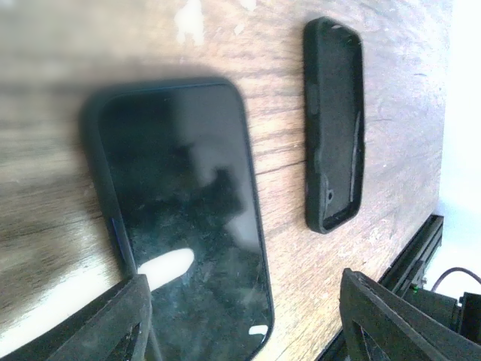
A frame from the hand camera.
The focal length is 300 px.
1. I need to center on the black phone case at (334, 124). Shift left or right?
Right.
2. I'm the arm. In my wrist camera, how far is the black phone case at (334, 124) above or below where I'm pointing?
1.8 cm up.
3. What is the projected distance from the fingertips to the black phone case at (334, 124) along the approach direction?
Approx. 15.1 cm.
